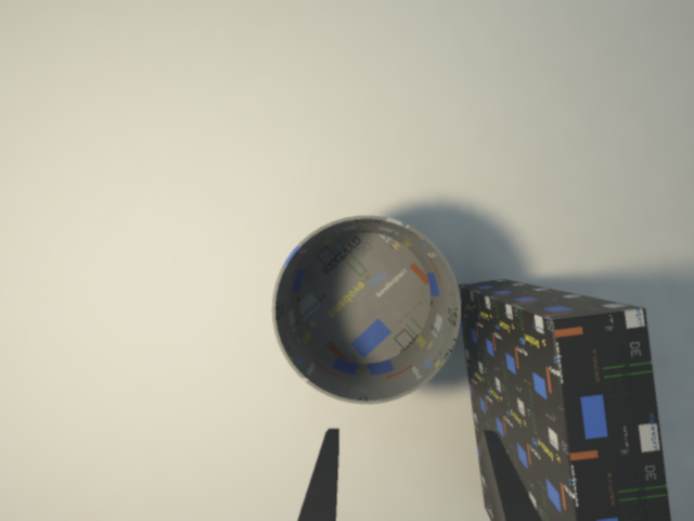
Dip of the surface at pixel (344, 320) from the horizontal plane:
0 deg
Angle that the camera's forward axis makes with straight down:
2 deg
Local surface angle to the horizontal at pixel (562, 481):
90 deg
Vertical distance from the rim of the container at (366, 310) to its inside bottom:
0.095 m
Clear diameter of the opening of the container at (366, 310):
0.123 m
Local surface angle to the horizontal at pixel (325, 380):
87 deg
